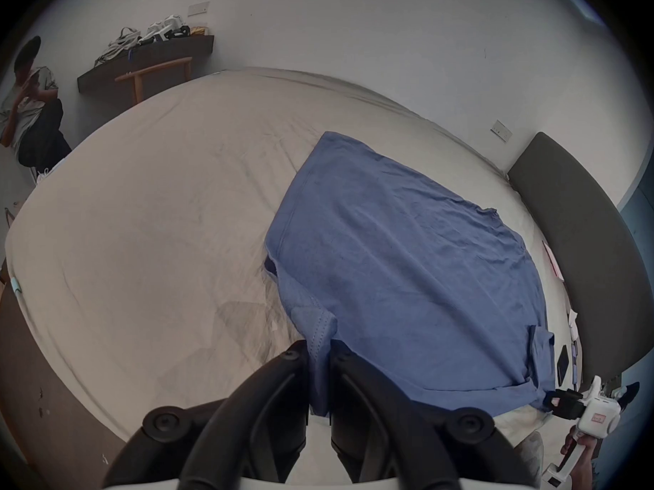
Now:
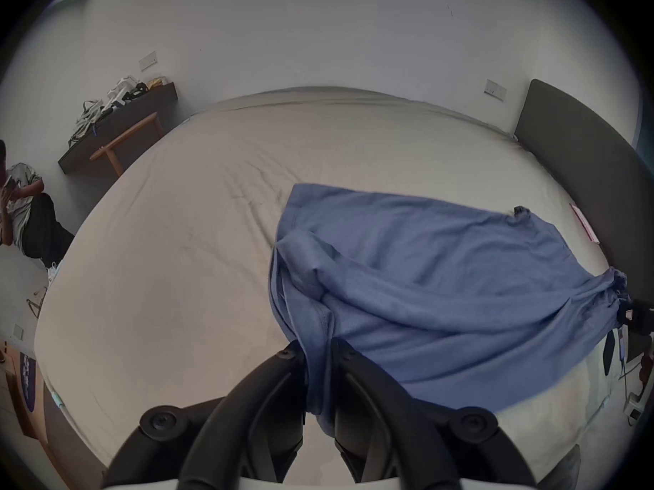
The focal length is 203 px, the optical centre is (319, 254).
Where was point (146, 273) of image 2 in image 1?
[169, 167]
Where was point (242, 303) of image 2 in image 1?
[265, 200]
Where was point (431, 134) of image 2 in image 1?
[433, 146]
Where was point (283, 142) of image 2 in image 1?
[310, 111]
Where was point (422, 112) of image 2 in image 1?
[430, 129]
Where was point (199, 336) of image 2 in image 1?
[217, 217]
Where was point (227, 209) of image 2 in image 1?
[259, 139]
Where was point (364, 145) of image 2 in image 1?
[377, 134]
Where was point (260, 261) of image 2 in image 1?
[286, 177]
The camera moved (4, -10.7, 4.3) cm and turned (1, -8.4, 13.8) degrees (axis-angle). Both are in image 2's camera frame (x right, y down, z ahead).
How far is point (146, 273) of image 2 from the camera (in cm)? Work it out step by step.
Match in image 1: (169, 167)
Lens distortion: too large to triangulate
Depth by eye ≈ 23.4 cm
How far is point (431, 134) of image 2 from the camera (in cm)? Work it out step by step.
Match in image 1: (433, 146)
Lens distortion: too large to triangulate
Depth by eye ≈ 51.2 cm
